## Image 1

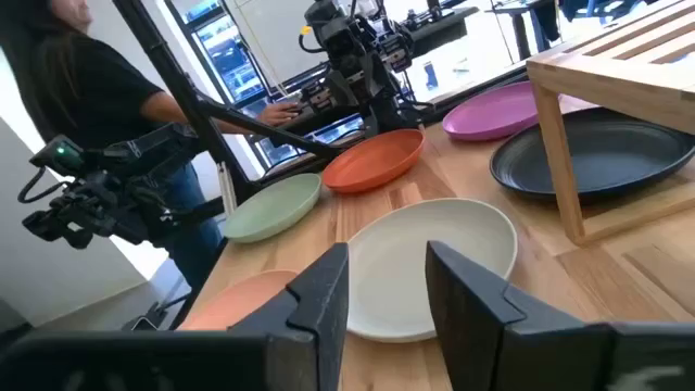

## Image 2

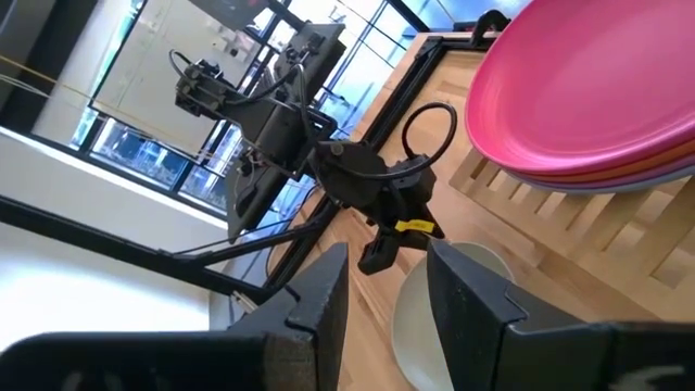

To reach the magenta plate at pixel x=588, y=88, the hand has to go right.
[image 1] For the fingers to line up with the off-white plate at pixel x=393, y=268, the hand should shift 3 cm right.
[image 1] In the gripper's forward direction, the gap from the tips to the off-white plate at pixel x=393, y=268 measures 24 cm.
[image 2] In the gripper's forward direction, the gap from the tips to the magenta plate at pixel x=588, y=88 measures 15 cm.
